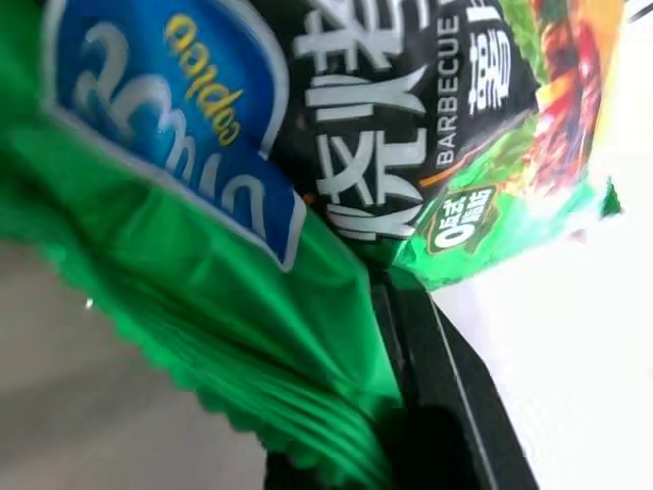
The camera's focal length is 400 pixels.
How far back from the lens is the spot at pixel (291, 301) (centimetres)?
Roughly 6.2cm.

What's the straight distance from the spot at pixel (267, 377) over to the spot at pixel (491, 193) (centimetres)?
~5.7cm

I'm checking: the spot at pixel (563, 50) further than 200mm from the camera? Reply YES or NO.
NO

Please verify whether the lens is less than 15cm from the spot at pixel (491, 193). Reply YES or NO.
YES

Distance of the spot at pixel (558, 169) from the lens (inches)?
Close to 3.7in.

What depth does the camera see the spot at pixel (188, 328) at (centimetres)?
The spot at pixel (188, 328) sits about 6.3cm away.

